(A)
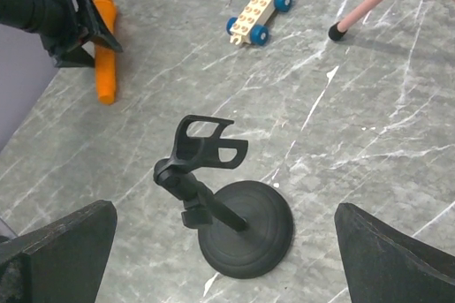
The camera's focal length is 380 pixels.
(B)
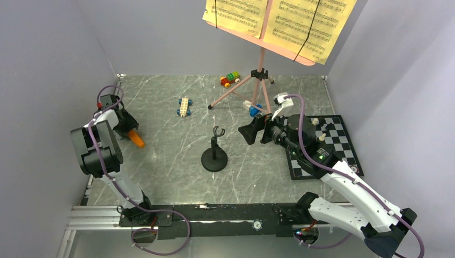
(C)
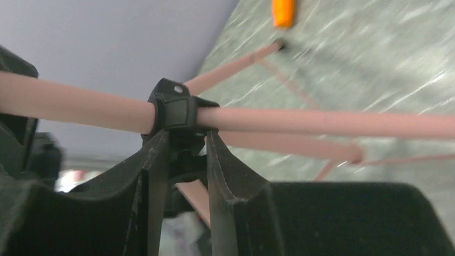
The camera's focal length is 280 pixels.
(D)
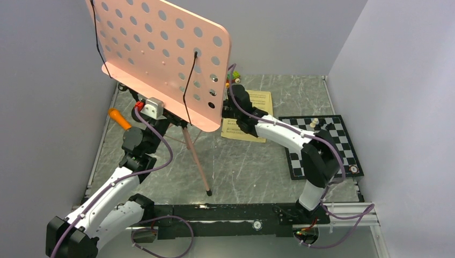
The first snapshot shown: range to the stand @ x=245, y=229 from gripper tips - 29 cm
